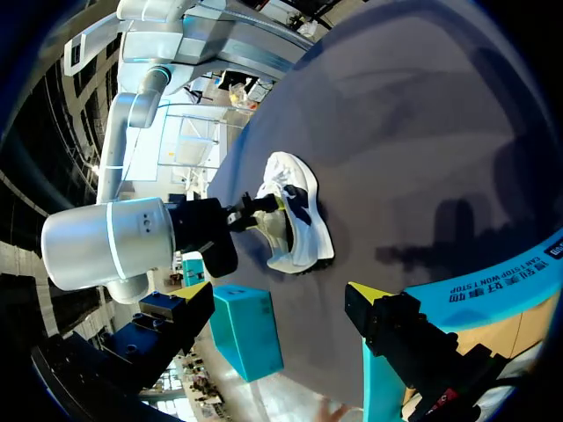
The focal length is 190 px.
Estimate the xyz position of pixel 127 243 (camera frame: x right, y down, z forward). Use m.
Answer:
(-0.163, 0.030, 0.149)

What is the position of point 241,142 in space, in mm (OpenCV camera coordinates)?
(-163, -308, 737)

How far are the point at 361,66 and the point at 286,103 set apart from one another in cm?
26.1

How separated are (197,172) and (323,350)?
14.149ft

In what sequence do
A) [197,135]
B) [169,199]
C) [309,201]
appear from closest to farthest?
[309,201] → [197,135] → [169,199]

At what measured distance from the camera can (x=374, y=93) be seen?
0.855 feet

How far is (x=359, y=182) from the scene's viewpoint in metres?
0.307

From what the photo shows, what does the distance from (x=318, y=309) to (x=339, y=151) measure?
0.341m

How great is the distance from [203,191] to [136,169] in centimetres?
225.2

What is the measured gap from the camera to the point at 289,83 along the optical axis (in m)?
0.466

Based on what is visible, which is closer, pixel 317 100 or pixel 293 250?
pixel 293 250

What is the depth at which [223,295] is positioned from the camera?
54.5 centimetres

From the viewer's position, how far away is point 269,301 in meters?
0.530

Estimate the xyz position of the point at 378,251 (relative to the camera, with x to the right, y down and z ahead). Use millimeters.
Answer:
(163, 61, 273)

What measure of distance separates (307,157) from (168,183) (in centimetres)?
490.6

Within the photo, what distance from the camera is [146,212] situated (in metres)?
0.174

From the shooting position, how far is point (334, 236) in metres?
0.352

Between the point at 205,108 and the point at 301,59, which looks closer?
the point at 301,59

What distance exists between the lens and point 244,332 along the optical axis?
0.454 metres

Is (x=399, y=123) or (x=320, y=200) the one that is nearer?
(x=399, y=123)

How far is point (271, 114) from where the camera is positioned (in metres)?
0.547

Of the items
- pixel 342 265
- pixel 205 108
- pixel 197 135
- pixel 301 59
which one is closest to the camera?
pixel 342 265

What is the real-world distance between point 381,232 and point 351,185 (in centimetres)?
10.4
